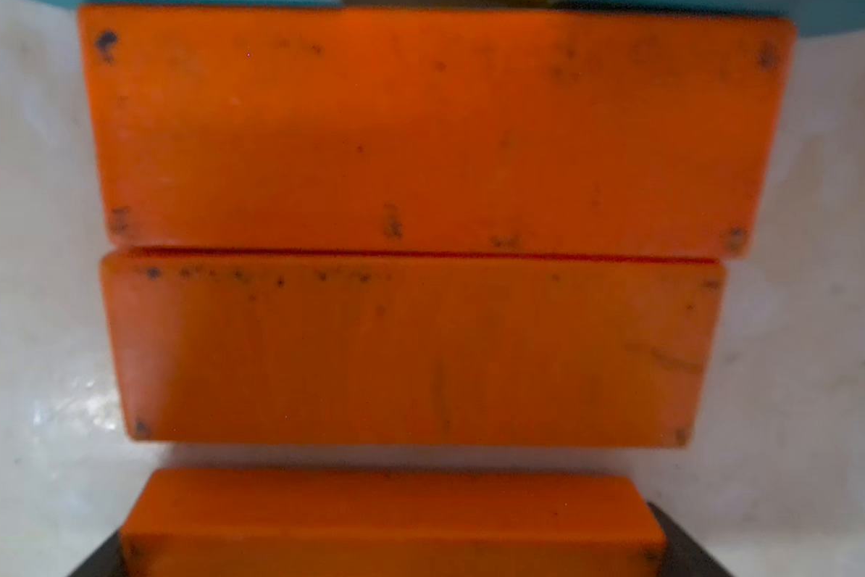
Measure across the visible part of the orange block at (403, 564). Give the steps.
True span ≈ 8.6 cm
Edges: (127, 559), (657, 569)
Span in the image = sqrt((657 - 127)^2 + (569 - 559)^2) = 530 px
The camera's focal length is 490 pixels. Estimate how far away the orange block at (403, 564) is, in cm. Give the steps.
Distance from the camera = focal length * true span / span in the image = 490 * 8.6 / 530 = 8.0 cm
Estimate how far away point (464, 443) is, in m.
0.076
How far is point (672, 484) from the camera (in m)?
0.097
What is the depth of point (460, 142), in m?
0.063
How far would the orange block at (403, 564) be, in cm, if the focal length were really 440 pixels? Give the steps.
Distance from the camera = focal length * true span / span in the image = 440 * 8.6 / 530 = 7.1 cm
